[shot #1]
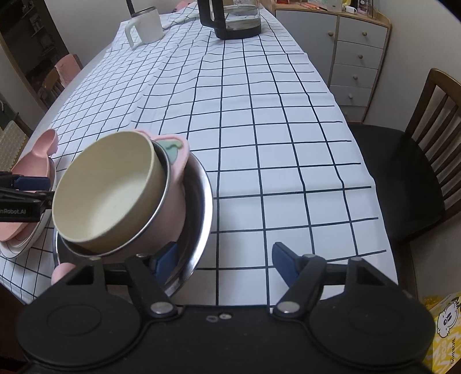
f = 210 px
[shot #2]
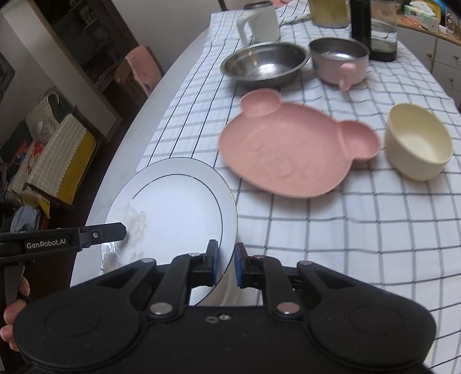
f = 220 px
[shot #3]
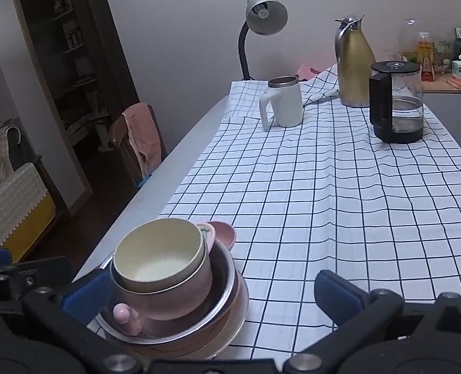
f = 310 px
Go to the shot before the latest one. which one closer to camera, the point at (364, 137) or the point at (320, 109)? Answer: It's the point at (364, 137).
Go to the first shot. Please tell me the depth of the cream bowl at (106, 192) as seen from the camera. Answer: It's 0.176 metres away.
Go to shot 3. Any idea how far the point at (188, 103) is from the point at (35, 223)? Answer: They're about 1.311 metres apart.
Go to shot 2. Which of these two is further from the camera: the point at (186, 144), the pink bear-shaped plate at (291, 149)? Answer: That would be the point at (186, 144).
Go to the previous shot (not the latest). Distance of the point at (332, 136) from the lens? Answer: Maybe 0.286 metres.
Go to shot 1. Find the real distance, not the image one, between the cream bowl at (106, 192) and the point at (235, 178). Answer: About 0.142 metres, straight-line.
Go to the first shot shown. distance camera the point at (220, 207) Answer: 0.233 metres.
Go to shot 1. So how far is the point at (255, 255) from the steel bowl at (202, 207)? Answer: I'd say 0.077 metres.
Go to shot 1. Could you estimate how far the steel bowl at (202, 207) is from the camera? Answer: Approximately 0.164 metres.
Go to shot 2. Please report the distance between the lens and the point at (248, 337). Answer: The camera is 0.044 metres from the point at (248, 337).
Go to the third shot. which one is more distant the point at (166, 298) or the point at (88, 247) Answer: I think the point at (88, 247).
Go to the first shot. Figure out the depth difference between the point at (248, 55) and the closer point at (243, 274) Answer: 0.212 metres farther.
